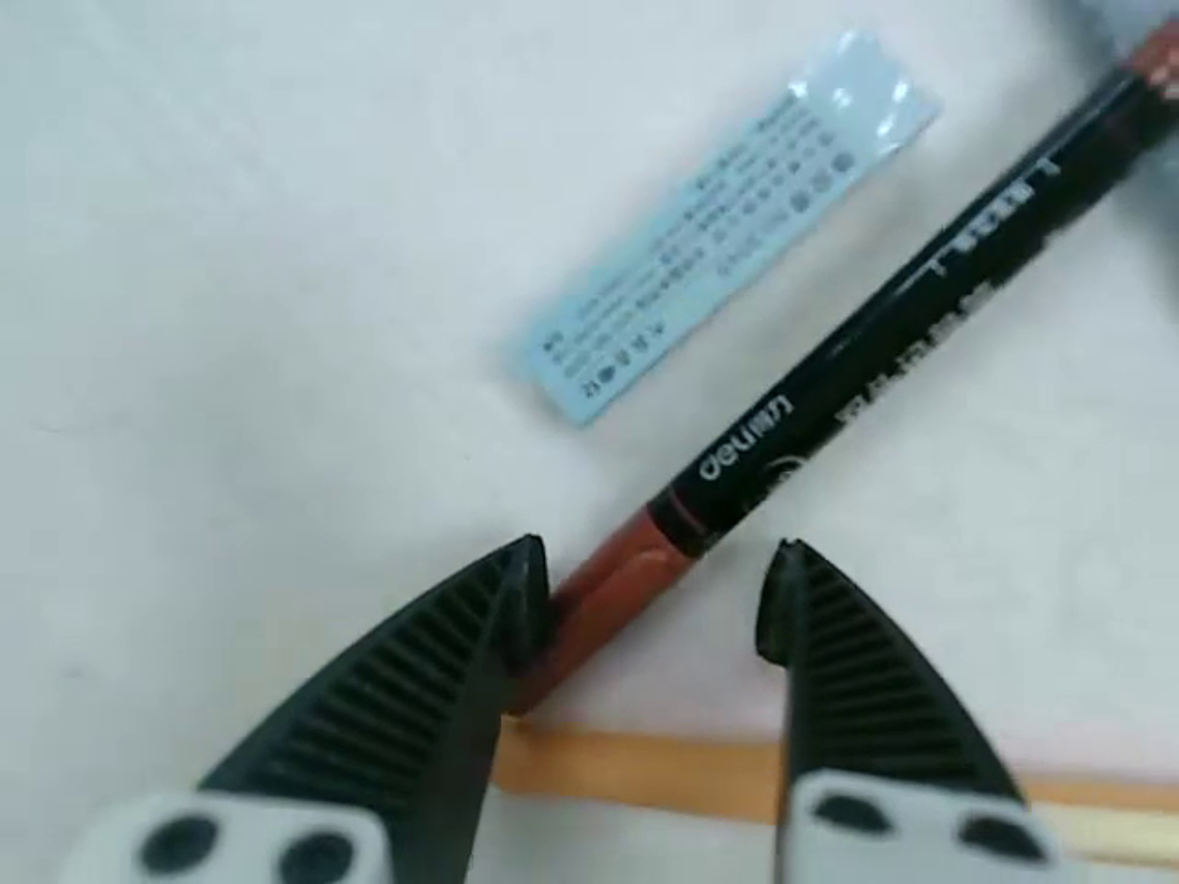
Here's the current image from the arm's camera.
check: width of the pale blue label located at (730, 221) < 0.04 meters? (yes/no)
yes
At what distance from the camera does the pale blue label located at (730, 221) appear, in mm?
Close to 124 millimeters.
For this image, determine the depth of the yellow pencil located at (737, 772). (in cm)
13.8 centimeters, roughly.
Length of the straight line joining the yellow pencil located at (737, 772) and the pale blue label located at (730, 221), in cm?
I'd say 8.9 centimeters.
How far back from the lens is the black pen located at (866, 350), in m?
0.102 meters from the camera.
